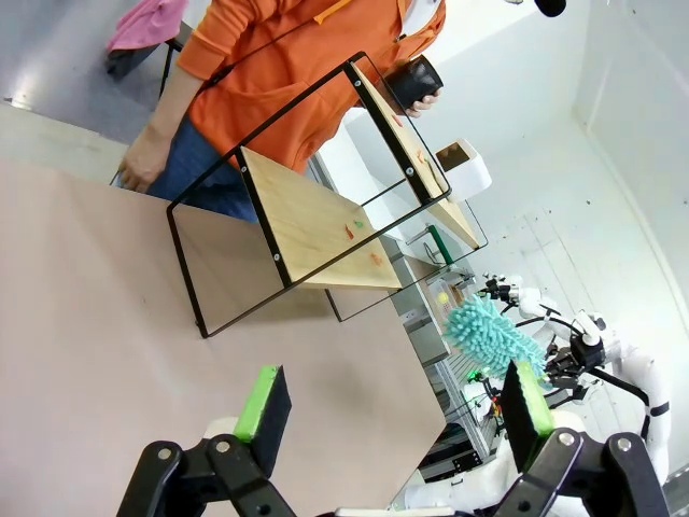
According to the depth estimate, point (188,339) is 1.6 feet from the camera.
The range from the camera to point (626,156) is 8.0 feet.
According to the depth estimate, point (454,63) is 6.7 feet from the camera.
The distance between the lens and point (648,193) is 7.6 feet.
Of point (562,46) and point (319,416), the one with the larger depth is point (562,46).
